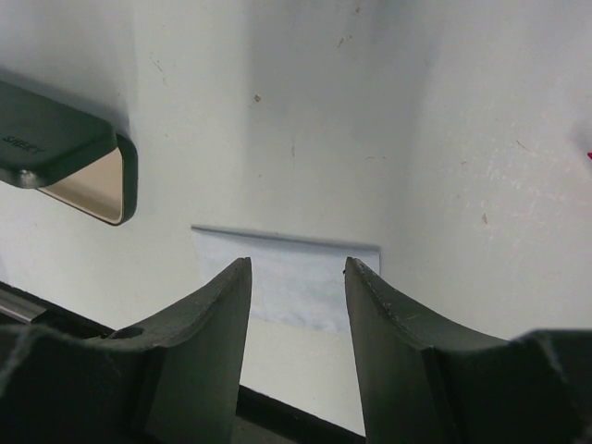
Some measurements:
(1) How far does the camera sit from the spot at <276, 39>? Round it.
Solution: That's 0.19 m.
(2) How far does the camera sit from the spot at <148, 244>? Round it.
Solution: That's 0.29 m.
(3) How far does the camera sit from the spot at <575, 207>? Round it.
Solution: That's 0.18 m.
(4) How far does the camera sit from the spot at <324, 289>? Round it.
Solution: That's 0.25 m.
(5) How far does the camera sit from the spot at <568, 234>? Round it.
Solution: That's 0.18 m.
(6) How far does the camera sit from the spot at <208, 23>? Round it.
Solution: That's 0.20 m.
